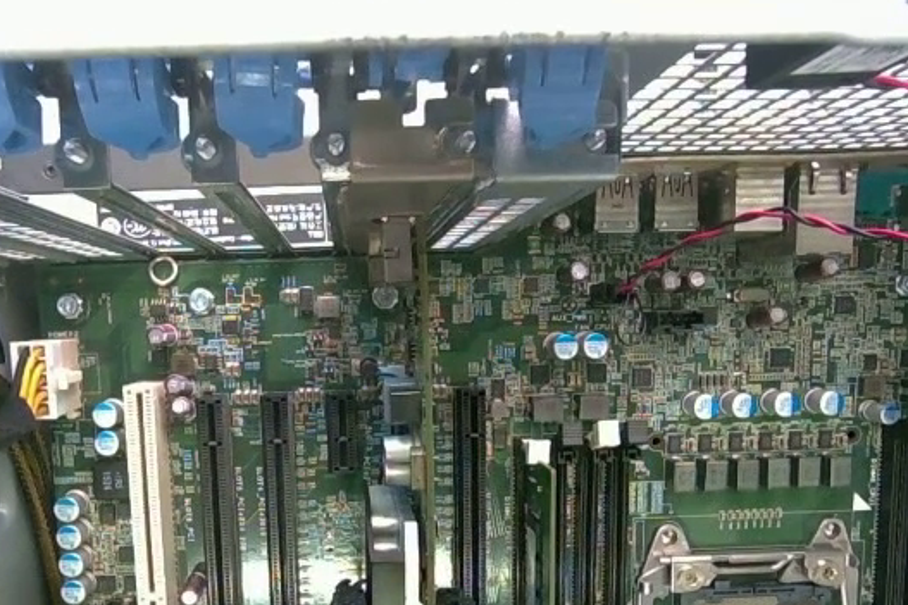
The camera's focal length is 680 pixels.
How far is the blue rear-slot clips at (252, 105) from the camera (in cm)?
9.5
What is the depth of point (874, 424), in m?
0.223
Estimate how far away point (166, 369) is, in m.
0.217
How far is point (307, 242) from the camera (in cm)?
20.4
